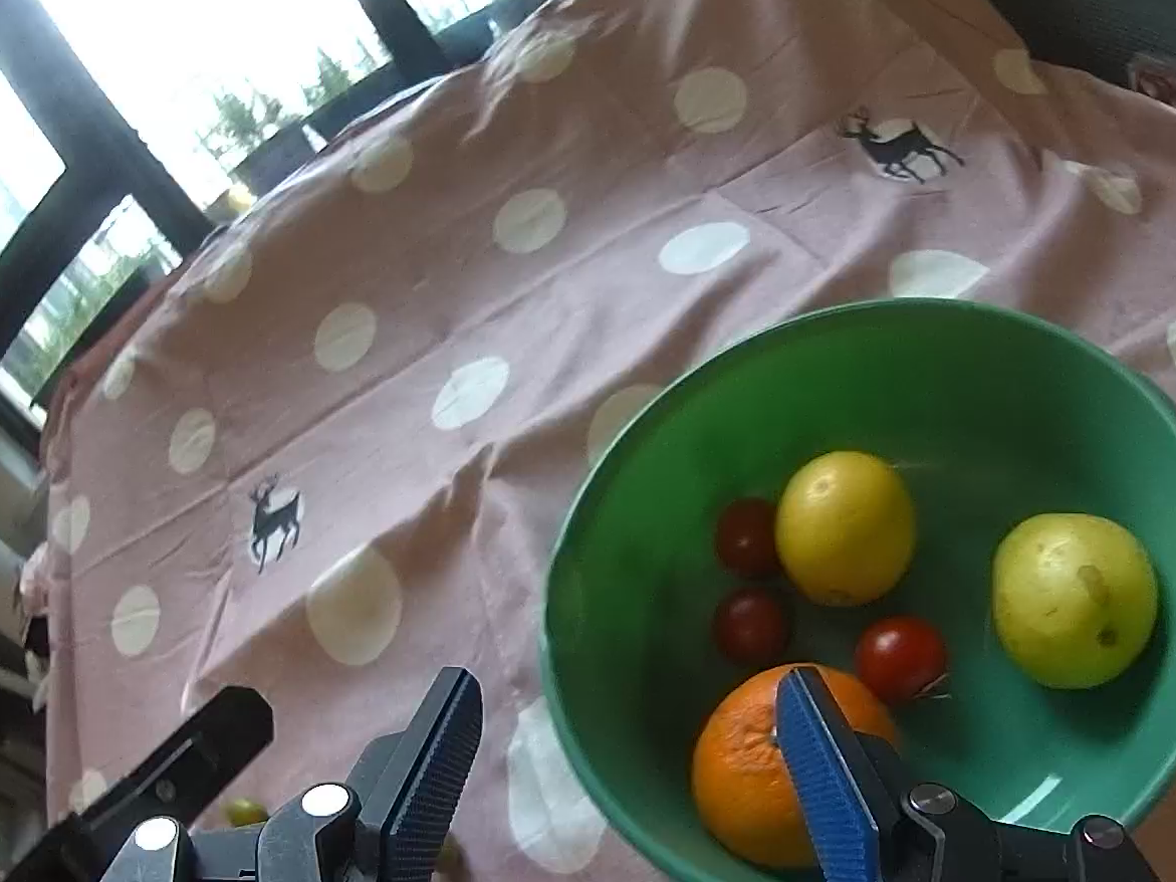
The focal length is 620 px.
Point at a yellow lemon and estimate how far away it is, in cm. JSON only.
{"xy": [844, 527], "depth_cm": 19.8}
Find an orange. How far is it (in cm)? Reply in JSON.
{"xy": [738, 777], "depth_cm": 15.9}
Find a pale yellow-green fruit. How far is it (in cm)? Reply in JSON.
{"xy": [1075, 601], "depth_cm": 13.9}
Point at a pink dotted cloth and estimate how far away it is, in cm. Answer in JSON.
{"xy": [437, 254], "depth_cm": 51.5}
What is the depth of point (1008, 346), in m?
0.181
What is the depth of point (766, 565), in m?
0.236
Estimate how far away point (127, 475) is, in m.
0.500
